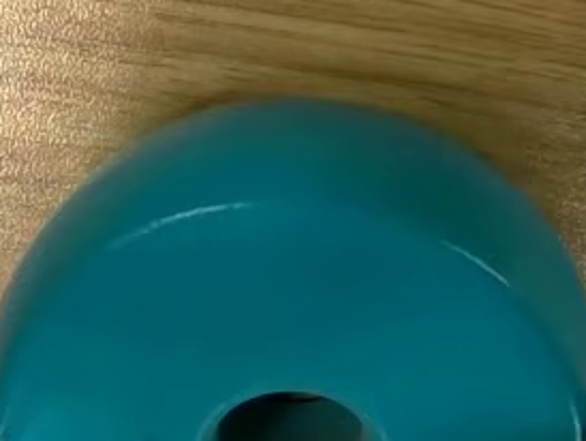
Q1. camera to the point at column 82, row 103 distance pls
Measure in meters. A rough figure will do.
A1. 0.08 m.

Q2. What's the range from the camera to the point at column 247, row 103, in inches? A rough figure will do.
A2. 3 in.

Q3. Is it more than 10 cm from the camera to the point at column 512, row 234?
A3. No.

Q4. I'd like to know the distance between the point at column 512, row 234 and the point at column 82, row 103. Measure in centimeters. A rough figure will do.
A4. 4 cm.

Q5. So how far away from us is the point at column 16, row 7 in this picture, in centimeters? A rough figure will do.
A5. 8 cm.

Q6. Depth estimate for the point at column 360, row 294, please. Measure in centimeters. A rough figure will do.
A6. 7 cm.

